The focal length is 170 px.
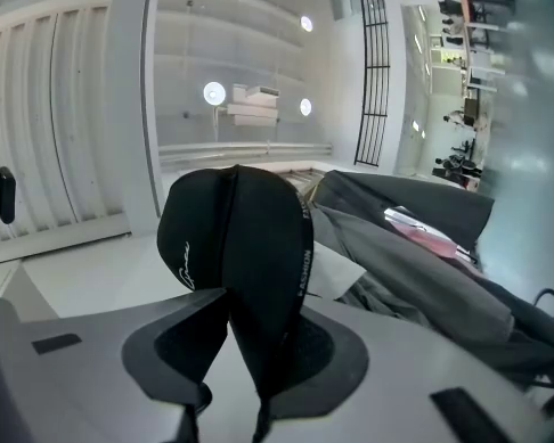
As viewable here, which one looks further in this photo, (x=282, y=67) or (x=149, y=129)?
(x=282, y=67)

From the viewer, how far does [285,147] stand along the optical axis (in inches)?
185.75

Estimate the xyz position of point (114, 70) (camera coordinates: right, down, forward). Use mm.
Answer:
(-944, -924, 519)

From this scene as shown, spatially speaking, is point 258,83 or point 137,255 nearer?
point 137,255

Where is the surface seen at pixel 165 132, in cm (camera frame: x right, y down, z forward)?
(-259.6, -212.6, 324.7)

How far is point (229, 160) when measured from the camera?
3763 mm

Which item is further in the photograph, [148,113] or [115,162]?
[148,113]

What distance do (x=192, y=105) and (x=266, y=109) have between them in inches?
79.51

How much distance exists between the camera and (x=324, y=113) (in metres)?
5.31

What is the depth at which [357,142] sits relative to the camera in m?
5.02

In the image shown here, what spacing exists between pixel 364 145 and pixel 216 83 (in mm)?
4568

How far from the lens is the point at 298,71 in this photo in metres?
4.89

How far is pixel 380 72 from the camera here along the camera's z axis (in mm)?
3681

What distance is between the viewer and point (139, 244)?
1.03m

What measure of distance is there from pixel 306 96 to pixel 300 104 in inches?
40.18

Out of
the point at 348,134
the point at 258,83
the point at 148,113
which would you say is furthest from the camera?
the point at 348,134

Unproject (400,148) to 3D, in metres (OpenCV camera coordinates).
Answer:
(3.609, -1.981, 4.291)

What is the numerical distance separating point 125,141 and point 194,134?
354.9cm

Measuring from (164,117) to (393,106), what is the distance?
6.08 meters

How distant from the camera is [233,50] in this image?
11.101 feet

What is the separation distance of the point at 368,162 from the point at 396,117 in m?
1.54

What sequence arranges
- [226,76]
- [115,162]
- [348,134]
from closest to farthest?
1. [115,162]
2. [226,76]
3. [348,134]

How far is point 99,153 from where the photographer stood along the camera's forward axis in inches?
32.68
